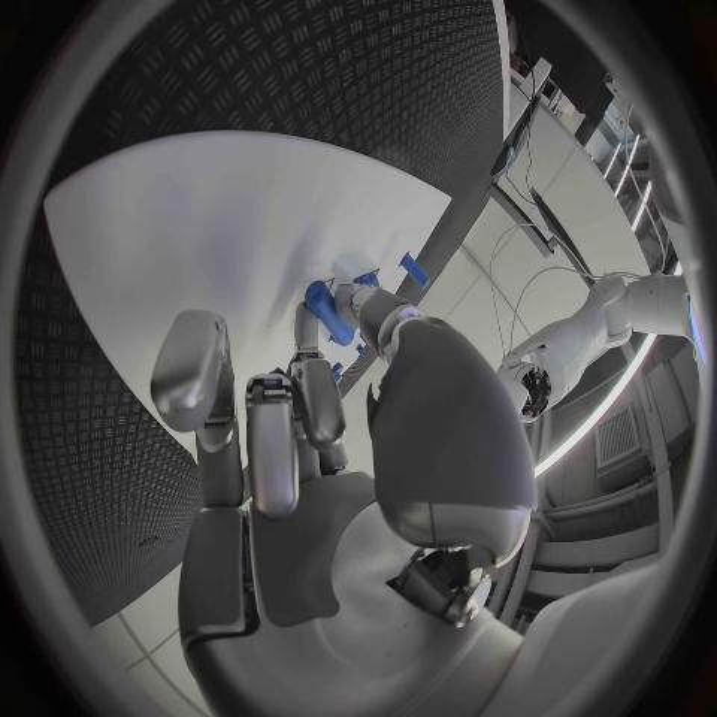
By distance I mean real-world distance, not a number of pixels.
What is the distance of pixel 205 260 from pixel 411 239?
0.246 m

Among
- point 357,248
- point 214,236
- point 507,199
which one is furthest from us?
point 507,199

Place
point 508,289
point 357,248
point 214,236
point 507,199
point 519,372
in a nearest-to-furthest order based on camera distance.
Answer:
point 214,236 < point 357,248 < point 519,372 < point 507,199 < point 508,289

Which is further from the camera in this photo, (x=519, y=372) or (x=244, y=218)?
(x=519, y=372)

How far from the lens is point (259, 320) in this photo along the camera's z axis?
0.382 feet

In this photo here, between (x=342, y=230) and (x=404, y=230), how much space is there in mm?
112

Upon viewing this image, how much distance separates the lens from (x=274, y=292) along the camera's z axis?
0.112 metres

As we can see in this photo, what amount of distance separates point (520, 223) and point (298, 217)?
96.8 cm

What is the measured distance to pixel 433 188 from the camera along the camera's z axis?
19.7cm

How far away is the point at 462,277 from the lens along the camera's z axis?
150.2cm

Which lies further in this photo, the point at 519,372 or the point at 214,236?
the point at 519,372

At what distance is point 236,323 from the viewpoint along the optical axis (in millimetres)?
101

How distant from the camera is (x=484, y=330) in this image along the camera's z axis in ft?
5.004

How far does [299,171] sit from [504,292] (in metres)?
1.771

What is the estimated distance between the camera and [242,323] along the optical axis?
0.105 meters

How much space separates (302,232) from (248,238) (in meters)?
0.033

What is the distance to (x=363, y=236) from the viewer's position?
6.02 inches

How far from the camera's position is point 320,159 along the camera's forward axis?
0.252 ft

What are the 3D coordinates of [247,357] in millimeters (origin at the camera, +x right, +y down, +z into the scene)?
(-74, 0, 129)

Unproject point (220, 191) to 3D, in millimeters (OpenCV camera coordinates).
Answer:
(-48, -48, 53)

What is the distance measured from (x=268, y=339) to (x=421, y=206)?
0.672 feet

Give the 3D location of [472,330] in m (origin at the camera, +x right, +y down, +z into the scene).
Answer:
(1.067, -0.190, 1.597)

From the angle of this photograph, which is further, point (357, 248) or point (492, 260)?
point (492, 260)
